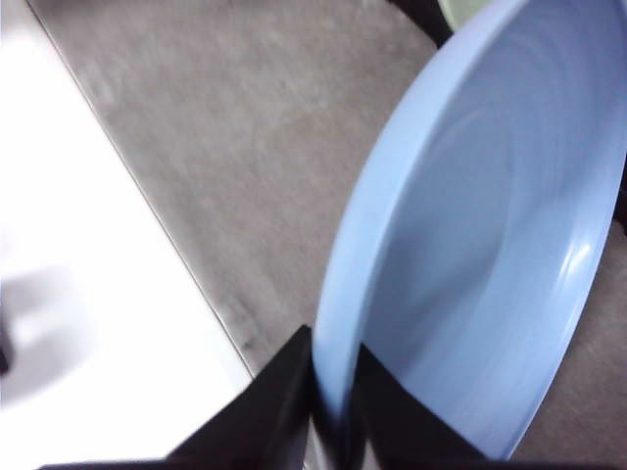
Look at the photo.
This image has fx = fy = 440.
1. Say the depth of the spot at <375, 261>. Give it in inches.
3.3 inches
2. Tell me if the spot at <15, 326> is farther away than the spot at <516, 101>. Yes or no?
yes
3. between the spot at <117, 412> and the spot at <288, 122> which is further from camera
the spot at <288, 122>
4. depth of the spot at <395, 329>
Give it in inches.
5.7 inches
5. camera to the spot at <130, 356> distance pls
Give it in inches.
11.2 inches
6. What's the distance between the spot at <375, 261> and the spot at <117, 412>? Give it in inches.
10.0 inches
